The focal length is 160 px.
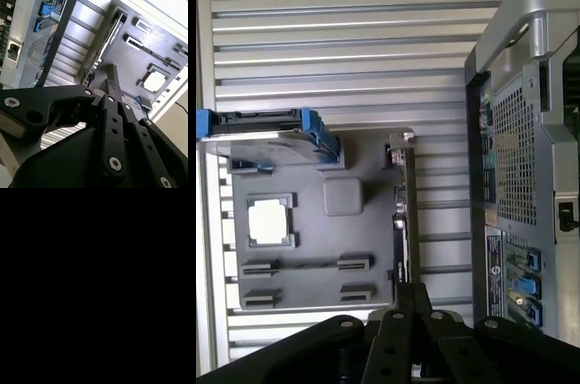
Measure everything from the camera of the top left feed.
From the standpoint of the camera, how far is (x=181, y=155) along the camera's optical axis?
0.09 metres

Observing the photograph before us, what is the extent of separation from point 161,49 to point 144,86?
0.297 feet

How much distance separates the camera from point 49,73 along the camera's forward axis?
390 millimetres

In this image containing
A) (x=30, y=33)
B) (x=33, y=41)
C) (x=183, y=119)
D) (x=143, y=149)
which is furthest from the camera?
(x=183, y=119)

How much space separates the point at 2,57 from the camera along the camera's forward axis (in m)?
0.35

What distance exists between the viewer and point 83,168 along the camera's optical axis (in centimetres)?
6.3

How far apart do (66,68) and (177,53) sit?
260mm

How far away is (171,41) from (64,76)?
26.3 cm

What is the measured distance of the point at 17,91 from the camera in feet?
0.26

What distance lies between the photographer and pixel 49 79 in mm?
400

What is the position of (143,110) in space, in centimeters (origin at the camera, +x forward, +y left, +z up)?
(37.3, -12.2, -4.0)

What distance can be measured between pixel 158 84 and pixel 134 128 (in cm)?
30.3

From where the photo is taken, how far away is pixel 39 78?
36.8 centimetres

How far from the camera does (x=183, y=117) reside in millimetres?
1522

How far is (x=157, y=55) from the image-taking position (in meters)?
0.34

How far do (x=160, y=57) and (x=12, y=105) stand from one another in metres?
0.34

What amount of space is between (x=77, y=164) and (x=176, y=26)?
0.35 m

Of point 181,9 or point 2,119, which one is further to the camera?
point 181,9

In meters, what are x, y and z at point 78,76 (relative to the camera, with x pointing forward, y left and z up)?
(0.385, 0.038, 0.042)

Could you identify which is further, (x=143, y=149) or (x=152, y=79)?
(x=152, y=79)

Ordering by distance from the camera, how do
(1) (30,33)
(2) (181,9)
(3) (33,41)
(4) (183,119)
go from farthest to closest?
(4) (183,119) → (2) (181,9) → (3) (33,41) → (1) (30,33)

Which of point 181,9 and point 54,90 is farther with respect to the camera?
point 181,9

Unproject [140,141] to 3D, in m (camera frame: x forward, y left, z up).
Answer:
(0.082, -0.025, -0.026)
